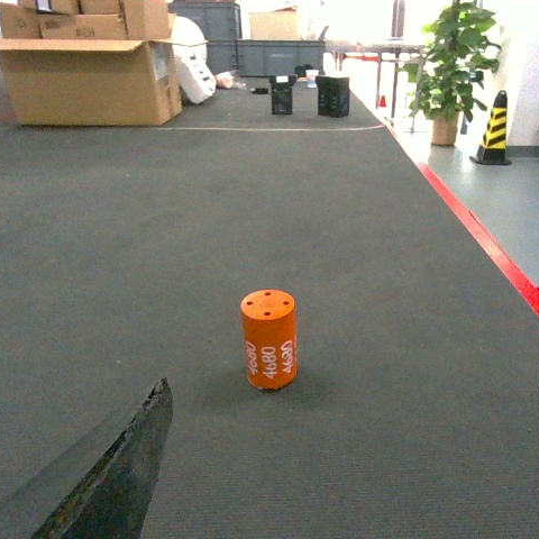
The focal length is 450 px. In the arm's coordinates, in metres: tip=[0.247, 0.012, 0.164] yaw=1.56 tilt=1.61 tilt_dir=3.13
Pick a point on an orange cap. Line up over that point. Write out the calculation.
Orange cap: pixel (268, 338)
Going straight down, the gripper lands: below the picture
Offset right in the picture: about -0.048 m
Offset up in the picture: about 0.220 m
Picture right, in the arm's axes = (cos(yaw), sin(yaw)) = (cos(1.56), sin(1.56)) = (0.011, 1.000)
Picture up, in the arm's axes = (-sin(yaw), cos(yaw)) = (-1.000, 0.011)
Move = offset right * picture right + offset up * picture up = -0.048 * (0.011, 1.000) + 0.220 * (-1.000, 0.011) = (-0.221, -0.046) m
New position = tip + move = (0.247, 0.012) + (-0.221, -0.046) = (0.026, -0.034) m
Length of the move = sqrt((-0.221)^2 + (-0.046)^2) = 0.226 m
Lined up before the move (within 0.02 m)? 0.226 >= 0.02, so no
